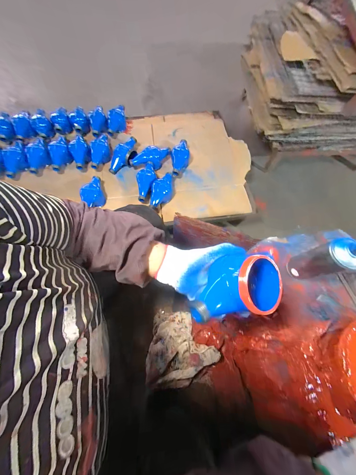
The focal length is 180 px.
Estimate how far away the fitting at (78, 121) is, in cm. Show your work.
Opposite edges: (74, 109), (86, 134)
Real size ≈ 13.8 cm
Size in the image = √((86 − 74)² + (134 − 109)²) = 28 px
Distance from the camera = focal length × real size / size in the image = 180 × 13.8 / 28 = 88.7 cm
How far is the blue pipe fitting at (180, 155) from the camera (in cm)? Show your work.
Opposite edges: (178, 143), (182, 172)
Real size ≈ 13.7 cm
Size in the image = √((182 − 178)² + (172 − 143)²) = 29 px
Distance from the camera = focal length × real size / size in the image = 180 × 13.7 / 29 = 85.0 cm
